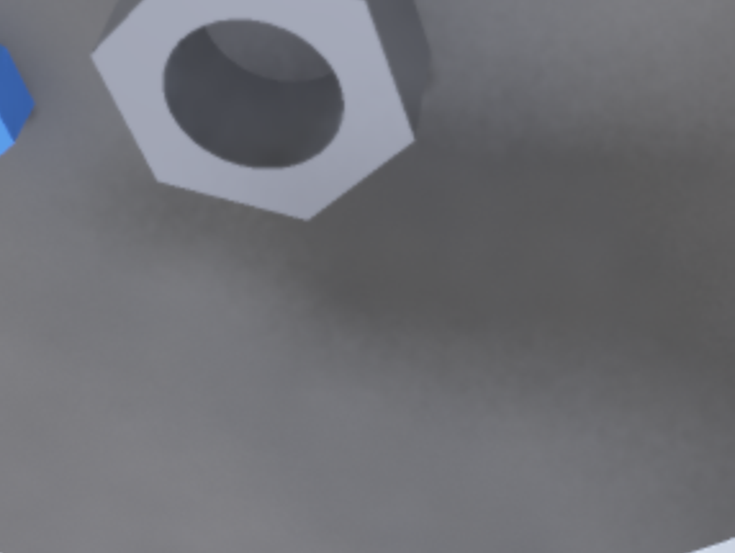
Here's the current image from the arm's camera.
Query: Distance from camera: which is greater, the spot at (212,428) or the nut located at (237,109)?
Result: The spot at (212,428).
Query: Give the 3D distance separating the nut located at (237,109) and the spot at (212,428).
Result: Roughly 0.090 metres.
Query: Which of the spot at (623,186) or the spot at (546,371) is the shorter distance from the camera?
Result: The spot at (623,186).
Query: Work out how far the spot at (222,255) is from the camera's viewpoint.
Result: Roughly 0.219 metres.
